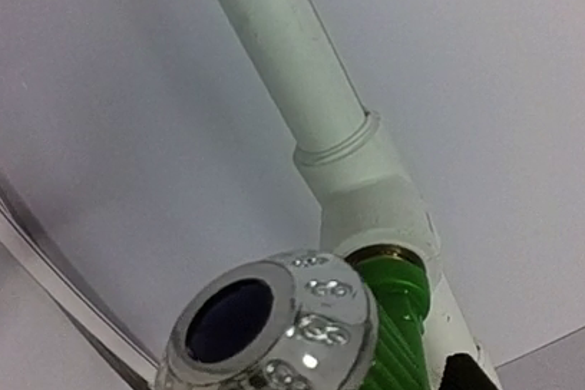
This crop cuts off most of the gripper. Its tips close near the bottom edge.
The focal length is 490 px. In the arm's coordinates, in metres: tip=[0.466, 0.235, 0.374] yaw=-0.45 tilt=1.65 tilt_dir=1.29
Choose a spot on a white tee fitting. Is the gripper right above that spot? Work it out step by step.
White tee fitting: at (373, 189)
Going straight down, the gripper lands: left of the picture
Offset right in the picture ~ -0.008 m (as if seen from straight overhead; perspective puts the point's pixel right of the landing spot)
Offset up in the picture ~ 0.066 m
Picture right, in the arm's axes = (cos(yaw), sin(yaw)) = (cos(-0.45), sin(-0.45)) = (0.900, -0.435)
Picture up, in the arm's axes = (-sin(yaw), cos(yaw)) = (0.435, 0.900)
Move = offset right * picture right + offset up * picture up = -0.008 * (0.900, -0.435) + 0.066 * (0.435, 0.900) = (0.022, 0.063) m
New position = tip + move = (0.466, 0.235) + (0.022, 0.063) = (0.488, 0.298) m
Length of the move = sqrt(0.022**2 + 0.063**2) = 0.067 m
Lined up (within 0.02 m)? 0.067 >= 0.02, so no
